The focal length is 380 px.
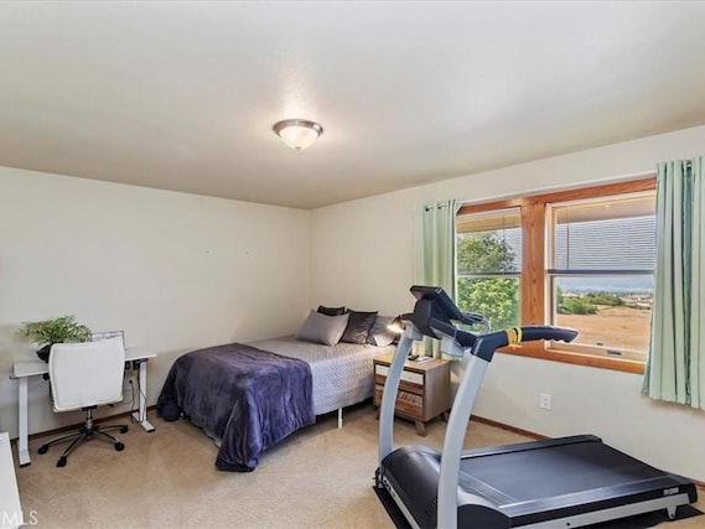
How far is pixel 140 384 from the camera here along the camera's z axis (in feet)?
11.8

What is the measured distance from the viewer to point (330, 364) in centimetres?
354

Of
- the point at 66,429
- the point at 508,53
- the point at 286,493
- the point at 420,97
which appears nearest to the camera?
the point at 508,53

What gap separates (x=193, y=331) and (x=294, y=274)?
1.59 meters

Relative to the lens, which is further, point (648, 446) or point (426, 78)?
point (648, 446)

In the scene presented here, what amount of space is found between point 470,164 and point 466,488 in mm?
2497

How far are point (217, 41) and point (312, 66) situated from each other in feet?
1.38

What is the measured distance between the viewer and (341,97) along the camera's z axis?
2.04m

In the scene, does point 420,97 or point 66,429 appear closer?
point 420,97

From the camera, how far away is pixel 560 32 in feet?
5.12

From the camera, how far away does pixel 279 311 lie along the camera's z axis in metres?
5.16

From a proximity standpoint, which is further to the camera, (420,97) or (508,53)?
(420,97)

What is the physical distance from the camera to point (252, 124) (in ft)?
7.77

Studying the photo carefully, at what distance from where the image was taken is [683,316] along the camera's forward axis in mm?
2600

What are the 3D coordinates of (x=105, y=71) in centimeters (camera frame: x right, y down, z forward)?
(-115, -90, 174)

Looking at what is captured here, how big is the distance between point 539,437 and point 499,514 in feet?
5.10

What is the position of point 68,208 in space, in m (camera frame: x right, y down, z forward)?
(-2.65, -0.52, 3.47)

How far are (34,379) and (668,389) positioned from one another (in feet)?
16.1

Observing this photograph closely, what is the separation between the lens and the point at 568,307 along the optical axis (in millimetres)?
3284

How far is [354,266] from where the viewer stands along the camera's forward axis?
4.86m

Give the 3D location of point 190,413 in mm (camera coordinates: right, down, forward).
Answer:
(-1477, 1348, 3423)

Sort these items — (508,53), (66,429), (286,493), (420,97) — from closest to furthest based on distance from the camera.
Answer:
(508,53) → (420,97) → (286,493) → (66,429)

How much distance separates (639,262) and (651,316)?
15.6 inches
